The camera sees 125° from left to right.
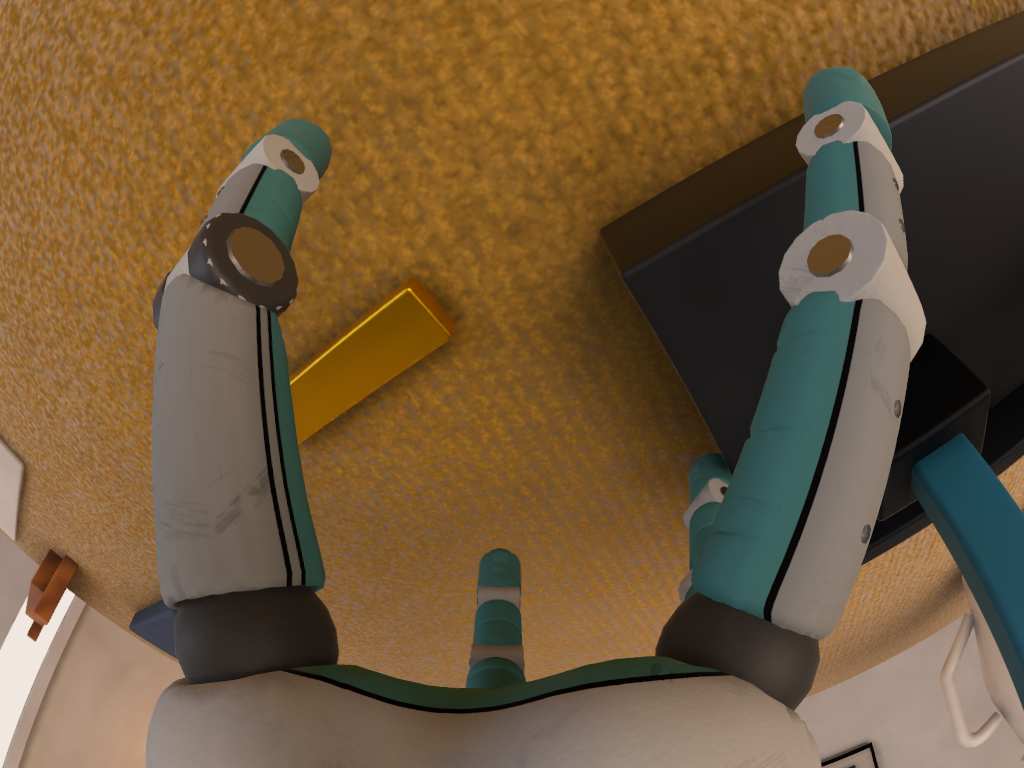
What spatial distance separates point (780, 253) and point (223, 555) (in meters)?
0.128

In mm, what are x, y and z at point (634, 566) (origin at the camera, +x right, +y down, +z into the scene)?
(71, 105, 251)

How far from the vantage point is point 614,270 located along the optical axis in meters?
0.151

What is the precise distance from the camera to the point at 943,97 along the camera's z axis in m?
0.072

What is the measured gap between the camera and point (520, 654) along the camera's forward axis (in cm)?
13.7

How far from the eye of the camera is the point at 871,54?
0.318 feet

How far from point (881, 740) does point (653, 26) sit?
243.0 cm

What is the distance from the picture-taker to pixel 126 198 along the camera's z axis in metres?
0.130

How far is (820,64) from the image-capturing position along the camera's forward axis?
103 millimetres

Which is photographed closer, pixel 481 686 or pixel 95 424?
pixel 481 686

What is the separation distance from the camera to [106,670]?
133.4 centimetres

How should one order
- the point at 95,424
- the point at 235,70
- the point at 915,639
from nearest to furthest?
the point at 235,70 < the point at 95,424 < the point at 915,639

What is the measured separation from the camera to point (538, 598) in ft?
0.893

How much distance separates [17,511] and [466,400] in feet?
1.688

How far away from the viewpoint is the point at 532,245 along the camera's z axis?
14.6cm

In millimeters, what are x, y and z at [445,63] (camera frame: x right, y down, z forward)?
(-19, -93, 113)

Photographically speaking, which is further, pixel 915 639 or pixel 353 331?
pixel 915 639

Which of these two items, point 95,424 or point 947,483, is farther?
point 95,424

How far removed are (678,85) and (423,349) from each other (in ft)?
0.392

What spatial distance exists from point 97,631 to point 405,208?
2.654m

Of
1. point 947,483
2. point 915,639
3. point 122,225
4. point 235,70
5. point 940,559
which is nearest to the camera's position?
point 947,483

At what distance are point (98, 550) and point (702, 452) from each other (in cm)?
49.3

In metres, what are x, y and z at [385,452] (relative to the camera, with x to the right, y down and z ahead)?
(-0.056, 0.030, 0.200)
